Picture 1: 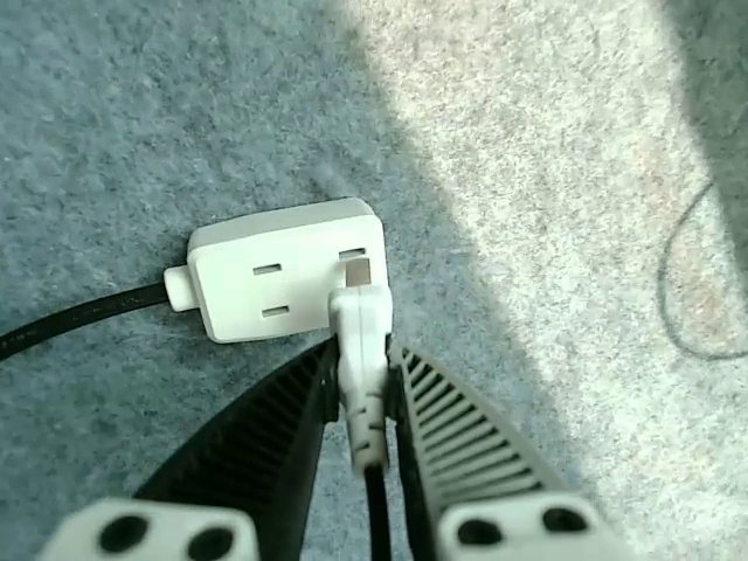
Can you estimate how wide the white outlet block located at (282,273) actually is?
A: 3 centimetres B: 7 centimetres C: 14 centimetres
A: 3 centimetres
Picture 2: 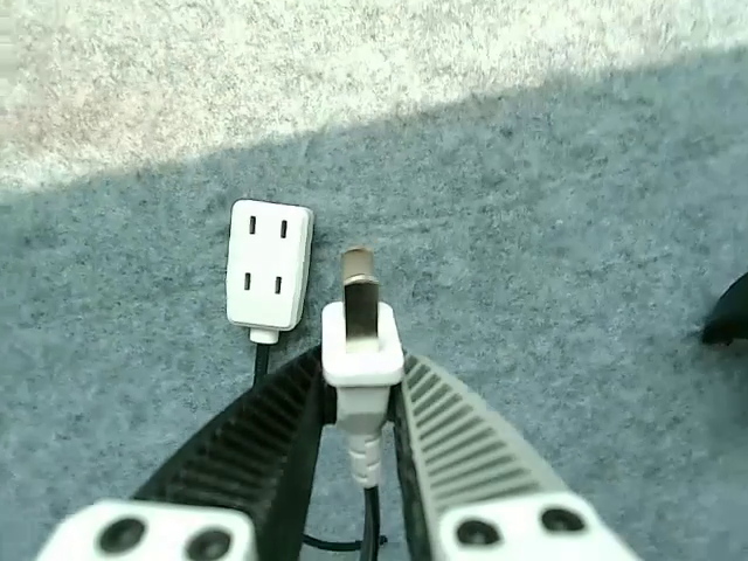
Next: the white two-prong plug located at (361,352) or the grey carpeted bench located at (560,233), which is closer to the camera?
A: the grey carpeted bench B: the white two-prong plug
B: the white two-prong plug
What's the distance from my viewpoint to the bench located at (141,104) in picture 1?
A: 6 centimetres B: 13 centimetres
B: 13 centimetres
